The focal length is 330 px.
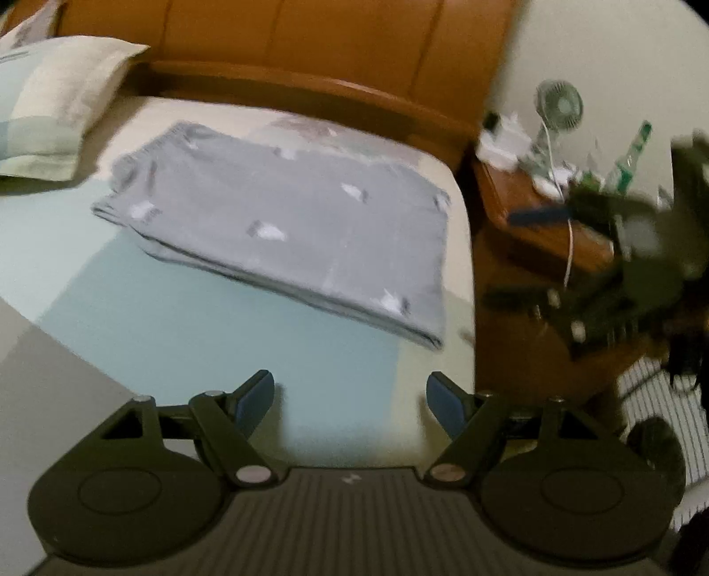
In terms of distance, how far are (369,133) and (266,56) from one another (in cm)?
23.4

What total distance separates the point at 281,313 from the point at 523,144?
490 millimetres

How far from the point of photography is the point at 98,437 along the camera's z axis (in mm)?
61

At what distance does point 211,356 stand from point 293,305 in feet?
0.210

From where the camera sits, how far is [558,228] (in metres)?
0.377

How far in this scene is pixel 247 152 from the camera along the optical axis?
0.301 metres

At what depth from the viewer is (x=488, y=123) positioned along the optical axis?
1.734 ft

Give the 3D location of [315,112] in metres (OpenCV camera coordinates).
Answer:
(-0.059, -0.317, 0.493)

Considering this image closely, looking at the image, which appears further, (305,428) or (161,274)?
(161,274)

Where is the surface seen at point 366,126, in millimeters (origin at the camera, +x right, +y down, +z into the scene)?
(26, -289, 496)

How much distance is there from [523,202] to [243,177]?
1.207 ft

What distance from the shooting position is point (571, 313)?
0.446 ft

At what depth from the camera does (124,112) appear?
15.62 inches

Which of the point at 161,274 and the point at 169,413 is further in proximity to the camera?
the point at 161,274

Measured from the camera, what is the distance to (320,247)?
0.766 feet

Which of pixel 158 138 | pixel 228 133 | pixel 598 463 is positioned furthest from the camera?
pixel 228 133

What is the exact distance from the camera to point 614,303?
12.1 cm
